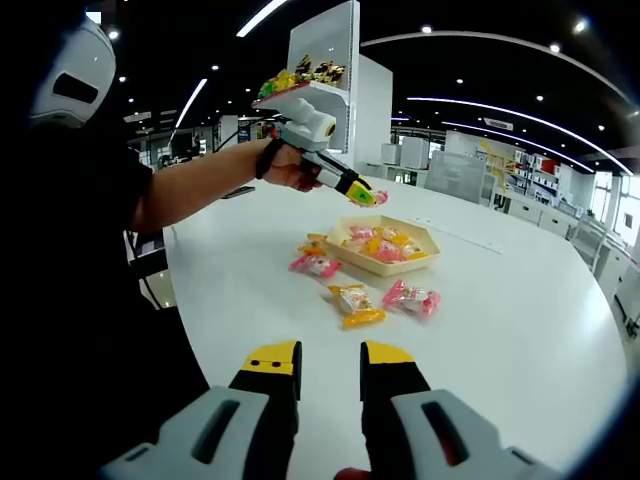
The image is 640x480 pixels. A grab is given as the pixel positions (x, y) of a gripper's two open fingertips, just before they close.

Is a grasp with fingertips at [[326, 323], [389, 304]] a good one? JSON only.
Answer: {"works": false, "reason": "blocked"}

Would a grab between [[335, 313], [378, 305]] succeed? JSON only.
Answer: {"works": true}

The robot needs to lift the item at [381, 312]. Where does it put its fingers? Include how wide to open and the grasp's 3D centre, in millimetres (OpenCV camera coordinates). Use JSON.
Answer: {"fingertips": [[333, 309], [373, 301]], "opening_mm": 54, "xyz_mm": [31, 78, 247]}

